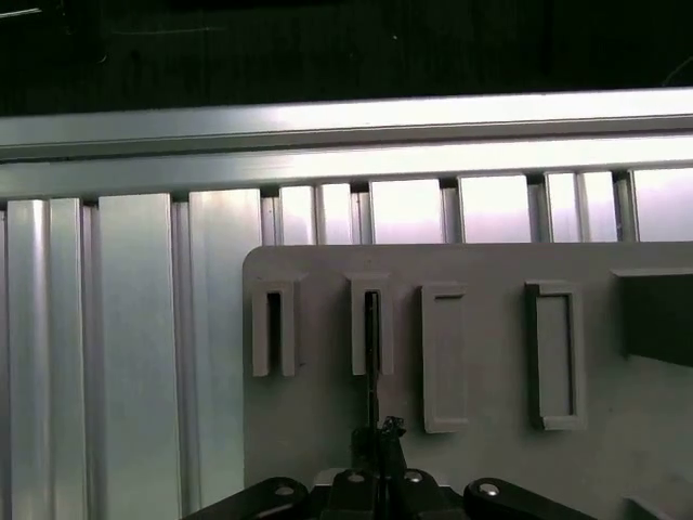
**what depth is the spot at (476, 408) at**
17.9 cm

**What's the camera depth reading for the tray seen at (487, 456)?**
17.9 cm

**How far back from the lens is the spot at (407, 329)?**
18.0 cm

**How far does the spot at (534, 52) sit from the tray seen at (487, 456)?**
112.3 cm

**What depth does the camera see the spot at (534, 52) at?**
103.7 cm

